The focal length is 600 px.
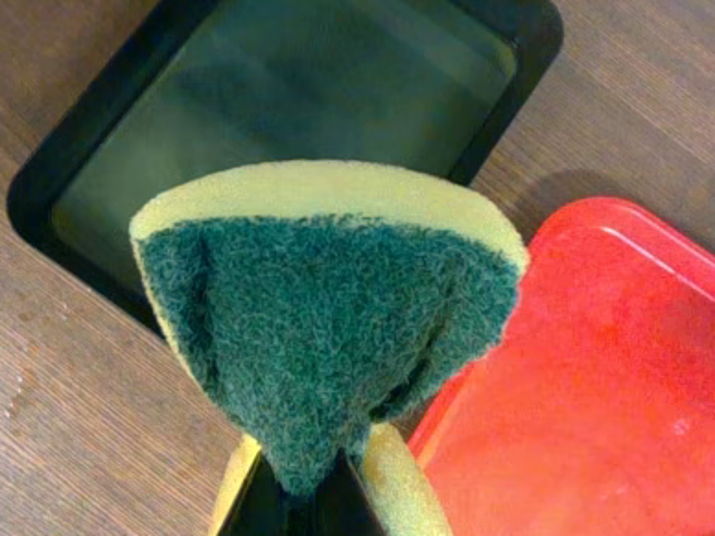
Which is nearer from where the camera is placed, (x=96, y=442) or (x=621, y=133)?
(x=96, y=442)

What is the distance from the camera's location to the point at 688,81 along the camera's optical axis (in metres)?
0.399

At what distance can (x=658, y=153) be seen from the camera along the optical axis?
0.388m

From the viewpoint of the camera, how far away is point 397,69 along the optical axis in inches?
14.25

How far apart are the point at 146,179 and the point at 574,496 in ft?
0.986

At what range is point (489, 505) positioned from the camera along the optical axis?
0.339 metres

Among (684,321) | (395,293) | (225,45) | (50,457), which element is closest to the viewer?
(395,293)

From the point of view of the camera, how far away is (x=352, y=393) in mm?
79

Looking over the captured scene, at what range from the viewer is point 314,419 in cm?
7.8

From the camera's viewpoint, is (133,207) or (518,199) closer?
(133,207)

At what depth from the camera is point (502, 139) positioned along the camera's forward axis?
14.65 inches

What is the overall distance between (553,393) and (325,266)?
312 mm

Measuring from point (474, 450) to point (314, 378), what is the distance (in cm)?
28.8

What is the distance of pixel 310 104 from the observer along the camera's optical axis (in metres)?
0.350

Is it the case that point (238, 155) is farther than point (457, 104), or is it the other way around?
point (457, 104)

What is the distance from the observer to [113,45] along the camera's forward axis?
337 mm

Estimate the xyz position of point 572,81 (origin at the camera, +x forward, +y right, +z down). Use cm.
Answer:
(38.5, 13.3, -11.6)

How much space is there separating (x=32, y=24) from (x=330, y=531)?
1.201 feet

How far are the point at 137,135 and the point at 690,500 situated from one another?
0.380 metres

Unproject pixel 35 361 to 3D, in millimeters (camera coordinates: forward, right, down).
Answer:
(308, -173, 51)

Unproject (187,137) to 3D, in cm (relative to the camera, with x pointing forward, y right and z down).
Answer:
(33.5, -9.8, -7.5)

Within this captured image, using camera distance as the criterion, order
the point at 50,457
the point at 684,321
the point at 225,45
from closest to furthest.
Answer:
the point at 50,457
the point at 225,45
the point at 684,321

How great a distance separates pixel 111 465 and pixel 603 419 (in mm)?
277
